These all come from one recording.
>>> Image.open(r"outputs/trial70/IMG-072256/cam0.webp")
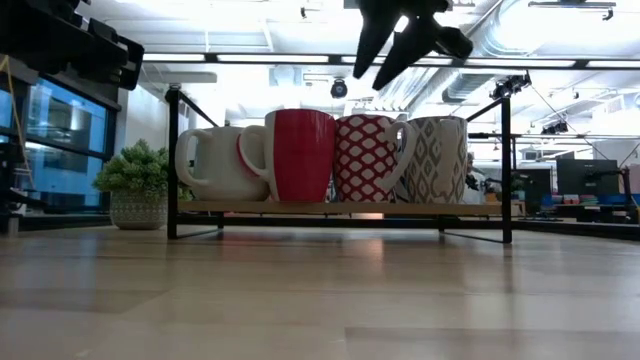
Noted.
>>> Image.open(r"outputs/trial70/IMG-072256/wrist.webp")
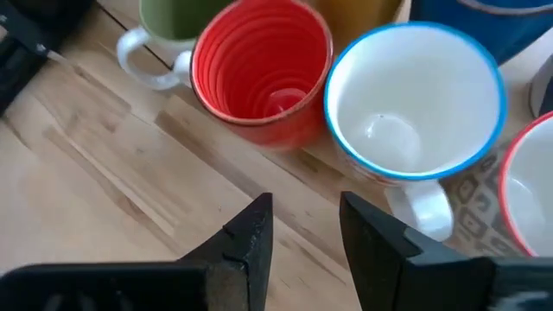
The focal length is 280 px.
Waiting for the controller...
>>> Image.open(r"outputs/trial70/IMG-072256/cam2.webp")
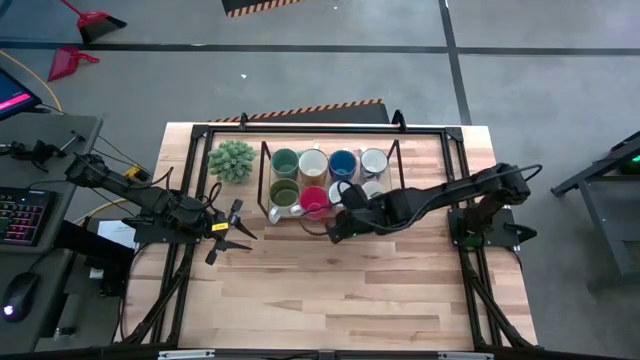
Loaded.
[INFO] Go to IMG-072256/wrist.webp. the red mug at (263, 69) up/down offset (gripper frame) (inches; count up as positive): 1.7
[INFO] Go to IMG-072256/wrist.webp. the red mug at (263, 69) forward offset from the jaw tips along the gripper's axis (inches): 5.6
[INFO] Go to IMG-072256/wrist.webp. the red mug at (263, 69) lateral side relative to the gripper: left
